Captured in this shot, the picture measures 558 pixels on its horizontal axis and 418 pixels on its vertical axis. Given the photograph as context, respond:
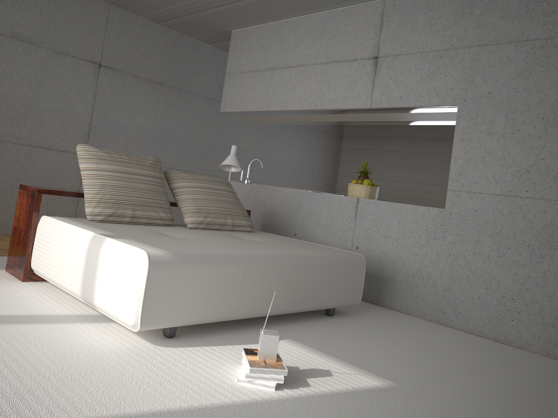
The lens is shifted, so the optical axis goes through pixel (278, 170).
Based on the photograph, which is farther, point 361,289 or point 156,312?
point 361,289

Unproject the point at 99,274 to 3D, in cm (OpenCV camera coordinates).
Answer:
(-108, 62, 290)

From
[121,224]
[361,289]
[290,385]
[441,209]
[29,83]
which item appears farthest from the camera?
[29,83]

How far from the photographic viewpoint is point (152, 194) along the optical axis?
4103mm

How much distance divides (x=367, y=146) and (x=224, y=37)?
4071 millimetres

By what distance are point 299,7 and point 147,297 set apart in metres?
4.14

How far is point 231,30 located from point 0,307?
16.2ft

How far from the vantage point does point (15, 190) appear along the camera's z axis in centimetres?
578

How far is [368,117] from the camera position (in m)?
5.60

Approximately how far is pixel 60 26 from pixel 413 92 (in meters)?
4.38

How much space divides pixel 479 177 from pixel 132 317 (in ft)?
10.1

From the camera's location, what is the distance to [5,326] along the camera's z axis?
2.65 metres

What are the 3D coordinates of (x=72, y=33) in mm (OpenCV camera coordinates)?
(-2634, -1748, 6136)

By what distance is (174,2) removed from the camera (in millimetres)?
6072

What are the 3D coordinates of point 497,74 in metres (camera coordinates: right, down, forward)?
(1.90, -0.83, 4.18)

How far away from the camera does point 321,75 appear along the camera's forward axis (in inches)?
220

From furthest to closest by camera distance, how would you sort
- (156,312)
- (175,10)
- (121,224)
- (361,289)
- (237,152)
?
(237,152) > (175,10) > (361,289) > (121,224) > (156,312)

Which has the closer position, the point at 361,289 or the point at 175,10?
the point at 361,289

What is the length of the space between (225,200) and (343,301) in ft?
4.85

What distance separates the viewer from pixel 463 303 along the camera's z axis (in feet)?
13.5

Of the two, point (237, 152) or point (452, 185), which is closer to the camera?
point (452, 185)

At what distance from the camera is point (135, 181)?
13.2ft

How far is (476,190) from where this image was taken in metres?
4.18
